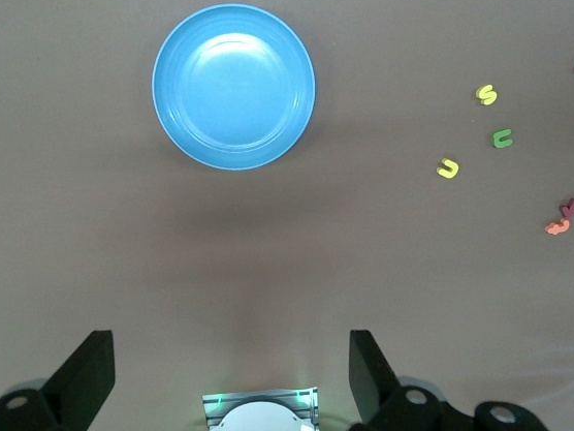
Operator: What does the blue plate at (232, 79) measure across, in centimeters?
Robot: My estimate is 19.5 cm.
